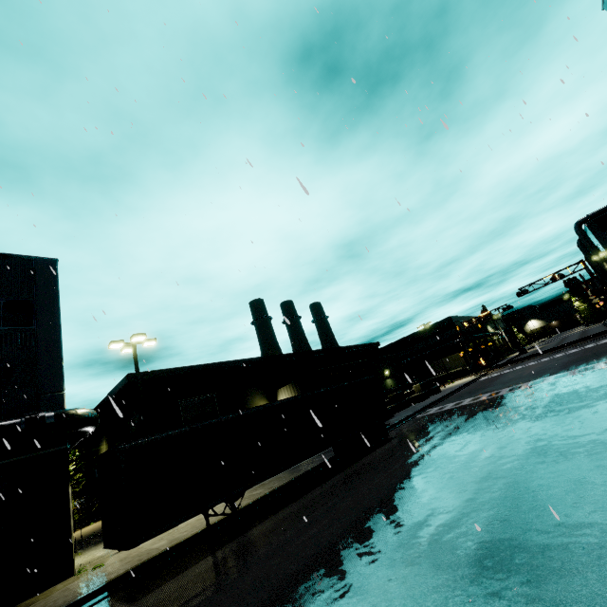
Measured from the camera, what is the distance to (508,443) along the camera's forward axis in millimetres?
10242

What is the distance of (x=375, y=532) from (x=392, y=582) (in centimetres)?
219

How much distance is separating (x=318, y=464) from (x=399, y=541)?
12.1 meters

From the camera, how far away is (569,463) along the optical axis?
723 centimetres

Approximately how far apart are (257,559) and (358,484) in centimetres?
496

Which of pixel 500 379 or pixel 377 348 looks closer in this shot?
pixel 500 379

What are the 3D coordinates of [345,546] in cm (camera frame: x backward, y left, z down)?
(-704, -98, 565)

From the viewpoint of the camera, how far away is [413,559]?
18.4 feet

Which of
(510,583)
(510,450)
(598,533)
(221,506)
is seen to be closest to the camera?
(510,583)

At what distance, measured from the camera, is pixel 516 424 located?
12234mm

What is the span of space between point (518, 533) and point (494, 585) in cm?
142

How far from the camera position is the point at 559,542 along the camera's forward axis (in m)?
4.70

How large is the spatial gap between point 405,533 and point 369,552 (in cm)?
91

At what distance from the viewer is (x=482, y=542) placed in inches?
213

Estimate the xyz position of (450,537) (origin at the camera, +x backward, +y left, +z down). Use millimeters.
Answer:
(-5902, -2868, 4547)

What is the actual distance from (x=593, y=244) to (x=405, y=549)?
191ft

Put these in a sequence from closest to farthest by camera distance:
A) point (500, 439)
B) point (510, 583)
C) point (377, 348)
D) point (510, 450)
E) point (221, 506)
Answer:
point (510, 583), point (510, 450), point (500, 439), point (221, 506), point (377, 348)

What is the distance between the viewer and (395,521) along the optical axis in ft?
24.5

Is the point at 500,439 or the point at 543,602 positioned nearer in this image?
the point at 543,602

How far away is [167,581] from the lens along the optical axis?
8758 mm

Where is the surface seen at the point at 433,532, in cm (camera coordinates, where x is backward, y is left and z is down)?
(-630, -271, 475)

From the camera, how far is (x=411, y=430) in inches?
779

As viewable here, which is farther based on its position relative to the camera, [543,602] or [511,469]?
[511,469]
